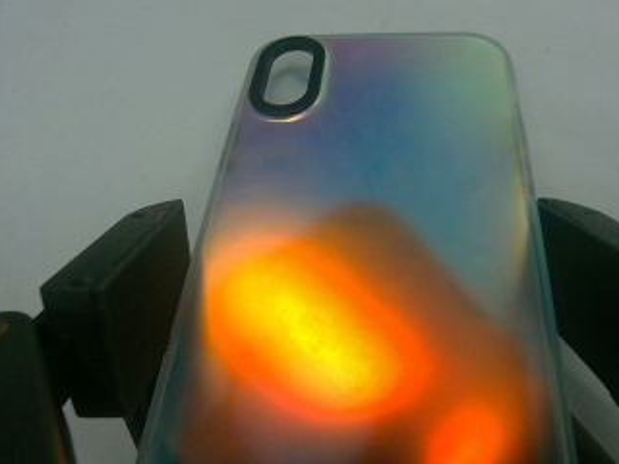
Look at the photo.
Query: How much more depth does the point at [196, 58] have than the iridescent phone case at [374, 240]?
Result: Around 6.9 centimetres.
